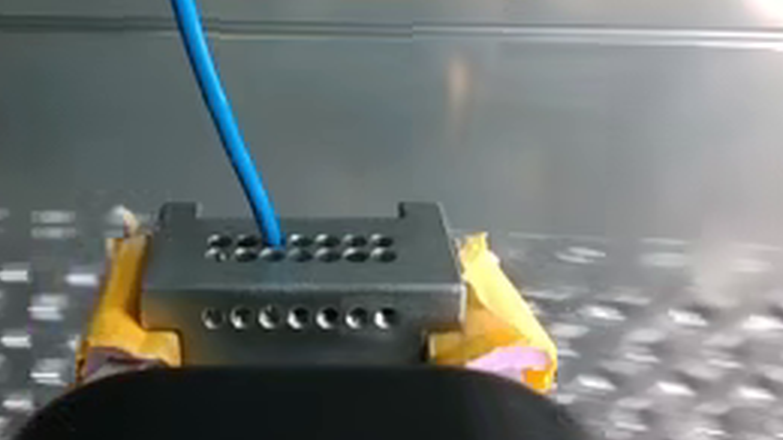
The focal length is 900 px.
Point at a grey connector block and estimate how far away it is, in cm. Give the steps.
Position in the image: (338, 296)
Opposite edges: (146, 283), (462, 283)
Apparent size = 462 - 146 = 316 px
Physical size ~ 4.0 cm
Depth = focal length * physical size / apparent size = 900 * 4.0 / 316 = 11.4 cm
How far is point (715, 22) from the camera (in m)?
0.21
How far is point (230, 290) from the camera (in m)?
0.12
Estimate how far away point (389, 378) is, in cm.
8.4
